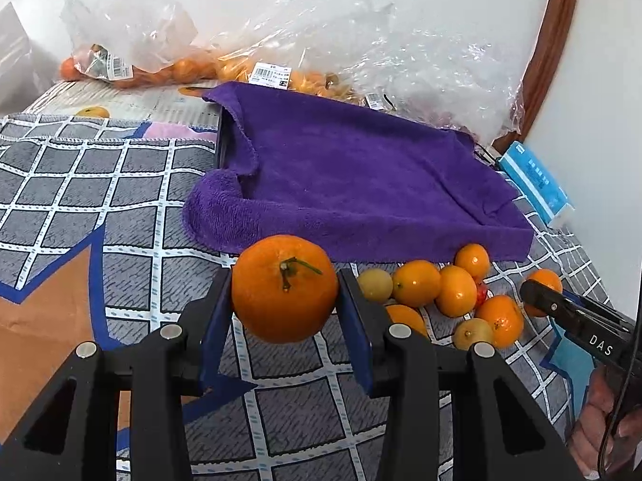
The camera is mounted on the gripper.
Q: How wide should I open the fingers to get around the large orange at (285, 286) in centimetres? Roughly is fine. Digits only.
A: 4
Q: which of the purple towel and the large orange at (285, 286) does the camera see from farther away
A: purple towel
